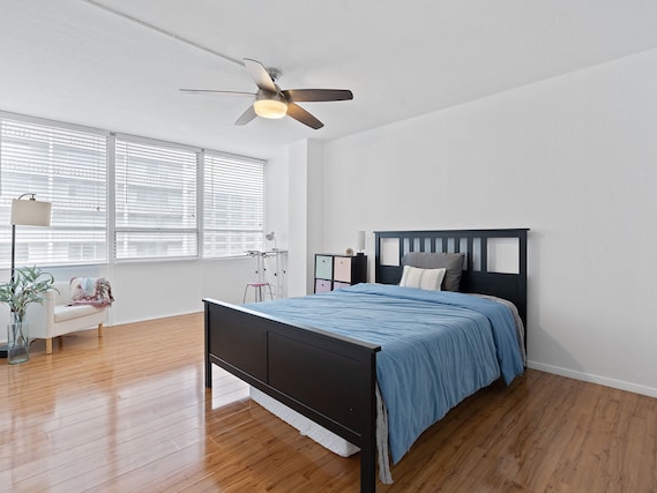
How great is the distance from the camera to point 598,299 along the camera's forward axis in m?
2.92

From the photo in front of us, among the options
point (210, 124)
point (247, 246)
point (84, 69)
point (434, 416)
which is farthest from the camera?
point (247, 246)

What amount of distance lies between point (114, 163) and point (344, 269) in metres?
3.50

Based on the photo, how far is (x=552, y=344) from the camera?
10.4 ft

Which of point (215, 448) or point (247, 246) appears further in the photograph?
point (247, 246)

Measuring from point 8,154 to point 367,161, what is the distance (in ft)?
14.1

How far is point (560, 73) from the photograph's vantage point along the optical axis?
10.1 feet

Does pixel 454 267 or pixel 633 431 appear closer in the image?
pixel 633 431

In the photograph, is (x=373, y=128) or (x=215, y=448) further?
(x=373, y=128)

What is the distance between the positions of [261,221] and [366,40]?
4460 millimetres

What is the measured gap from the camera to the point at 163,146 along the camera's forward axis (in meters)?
5.27

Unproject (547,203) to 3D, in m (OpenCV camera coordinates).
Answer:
(2.00, -0.39, 3.18)

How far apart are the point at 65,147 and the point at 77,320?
7.40 ft

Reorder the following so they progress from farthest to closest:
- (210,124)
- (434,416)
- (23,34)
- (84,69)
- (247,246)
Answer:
1. (247,246)
2. (210,124)
3. (84,69)
4. (23,34)
5. (434,416)

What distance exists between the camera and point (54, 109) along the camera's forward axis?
157 inches

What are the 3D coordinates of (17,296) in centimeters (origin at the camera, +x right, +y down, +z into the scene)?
(-303, 48, 342)

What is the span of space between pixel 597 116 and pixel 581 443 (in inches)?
99.8

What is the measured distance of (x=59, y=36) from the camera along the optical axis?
257cm

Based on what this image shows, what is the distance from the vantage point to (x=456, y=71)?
304cm

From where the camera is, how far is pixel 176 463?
1.89 meters

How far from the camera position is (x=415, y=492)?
1.66 m

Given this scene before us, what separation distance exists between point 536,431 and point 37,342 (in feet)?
16.4

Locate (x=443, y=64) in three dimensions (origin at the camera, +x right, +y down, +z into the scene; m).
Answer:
(0.97, -1.53, 2.93)
